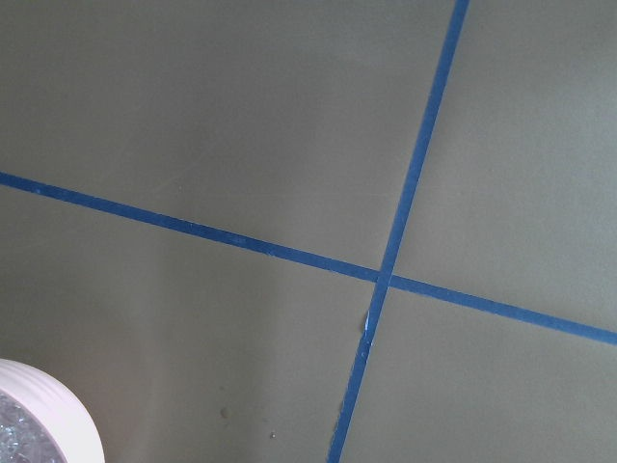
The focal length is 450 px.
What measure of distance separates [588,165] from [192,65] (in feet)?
1.065

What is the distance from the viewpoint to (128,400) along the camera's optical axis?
369mm

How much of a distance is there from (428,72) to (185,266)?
248 millimetres

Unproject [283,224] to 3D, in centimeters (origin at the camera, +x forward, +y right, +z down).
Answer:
(36.0, -2.1, -0.5)

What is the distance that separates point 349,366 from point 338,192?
14.2 cm

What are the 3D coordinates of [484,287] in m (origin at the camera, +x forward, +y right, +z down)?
(0.359, 0.141, 0.047)

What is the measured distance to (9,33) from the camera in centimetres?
35.6

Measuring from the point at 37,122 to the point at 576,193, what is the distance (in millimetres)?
437

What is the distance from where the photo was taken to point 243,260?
362mm

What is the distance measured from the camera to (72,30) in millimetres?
355

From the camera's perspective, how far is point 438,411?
36.5 centimetres

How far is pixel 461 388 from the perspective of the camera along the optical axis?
1.194 ft

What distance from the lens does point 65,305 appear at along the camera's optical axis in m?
0.366

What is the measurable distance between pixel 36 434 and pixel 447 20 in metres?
0.443

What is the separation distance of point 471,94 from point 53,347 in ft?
1.303

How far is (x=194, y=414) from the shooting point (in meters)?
0.368

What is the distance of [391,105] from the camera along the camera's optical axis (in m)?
0.353

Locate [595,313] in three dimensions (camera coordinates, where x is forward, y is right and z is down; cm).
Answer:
(35.9, 23.1, 6.8)
